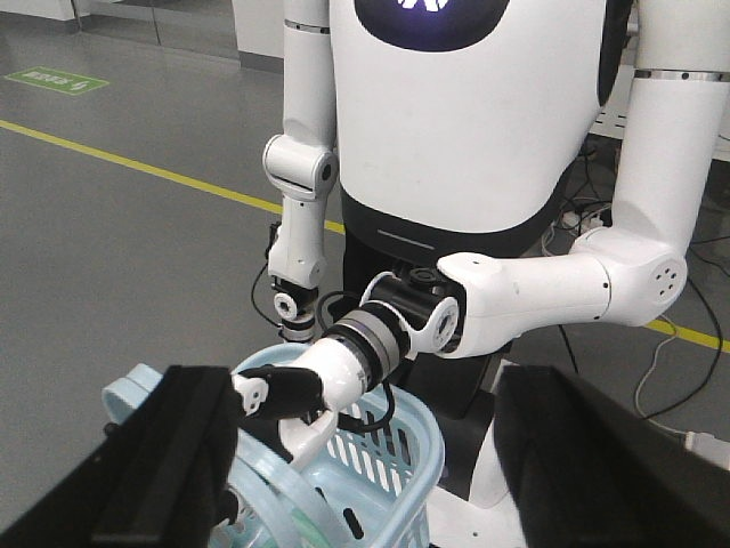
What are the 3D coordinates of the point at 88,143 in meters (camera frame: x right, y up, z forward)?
(-1.447, 0.595, 2.973)

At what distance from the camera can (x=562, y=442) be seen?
9.5cm

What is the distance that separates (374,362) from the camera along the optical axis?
43.6 centimetres

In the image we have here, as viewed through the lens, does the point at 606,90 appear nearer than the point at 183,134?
Yes

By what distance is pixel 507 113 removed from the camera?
21.27 inches

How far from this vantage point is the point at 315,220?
0.881 meters

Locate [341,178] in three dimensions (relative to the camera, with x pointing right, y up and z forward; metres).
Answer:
(-0.028, 0.098, 0.704)

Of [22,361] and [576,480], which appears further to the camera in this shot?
[22,361]

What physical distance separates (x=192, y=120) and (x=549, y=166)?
2969 millimetres

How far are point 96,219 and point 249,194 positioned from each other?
2.046ft

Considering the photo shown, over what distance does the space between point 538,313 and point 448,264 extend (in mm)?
101

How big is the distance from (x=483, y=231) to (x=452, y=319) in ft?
0.509

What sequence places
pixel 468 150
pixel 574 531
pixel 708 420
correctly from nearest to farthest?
pixel 574 531
pixel 468 150
pixel 708 420

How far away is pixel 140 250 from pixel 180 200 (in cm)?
39.2

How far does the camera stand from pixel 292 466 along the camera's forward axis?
36.6cm

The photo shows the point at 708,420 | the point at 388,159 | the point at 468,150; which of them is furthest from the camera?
the point at 708,420

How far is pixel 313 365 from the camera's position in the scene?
41.0 cm

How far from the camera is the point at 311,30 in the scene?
0.711 m

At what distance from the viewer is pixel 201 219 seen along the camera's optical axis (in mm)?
2306

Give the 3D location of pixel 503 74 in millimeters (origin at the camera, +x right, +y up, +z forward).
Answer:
(129, 168, 521)

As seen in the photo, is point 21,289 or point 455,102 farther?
point 21,289

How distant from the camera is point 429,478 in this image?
451 millimetres
